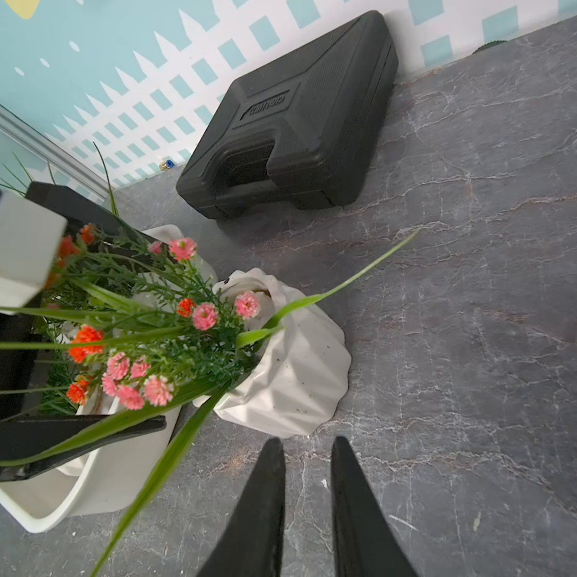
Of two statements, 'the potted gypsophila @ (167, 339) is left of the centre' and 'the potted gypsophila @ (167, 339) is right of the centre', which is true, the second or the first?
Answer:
the first
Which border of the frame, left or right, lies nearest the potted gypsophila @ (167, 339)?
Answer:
left
